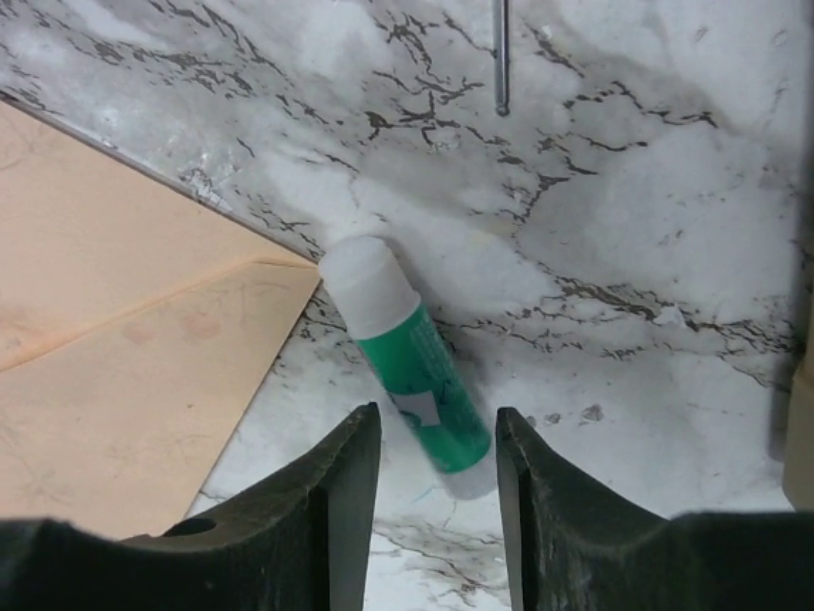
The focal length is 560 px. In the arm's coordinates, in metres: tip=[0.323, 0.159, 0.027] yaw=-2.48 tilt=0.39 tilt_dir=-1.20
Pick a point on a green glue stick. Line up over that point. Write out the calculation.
Green glue stick: pixel (387, 318)
Going straight down, the gripper lands at: (437, 418)
Offset right in the picture ≈ -0.011 m
Offset up in the picture ≈ 0.034 m
Picture right, in the arm's axes = (cos(yaw), sin(yaw)) = (cos(-2.48), sin(-2.48)) = (-0.789, -0.614)
Picture up, in the arm's axes = (-sin(yaw), cos(yaw)) = (0.614, -0.789)
Move = offset right · picture right + offset up · picture up = -0.011 · (-0.789, -0.614) + 0.034 · (0.614, -0.789) = (0.030, -0.020) m
New position = tip + move = (0.323, 0.159) + (0.030, -0.020) = (0.353, 0.139) m
Length of the move = √(0.030² + (-0.020)²) = 0.036 m
Lined up to begin with (within 0.02 m)? 0.036 ≥ 0.02, so no
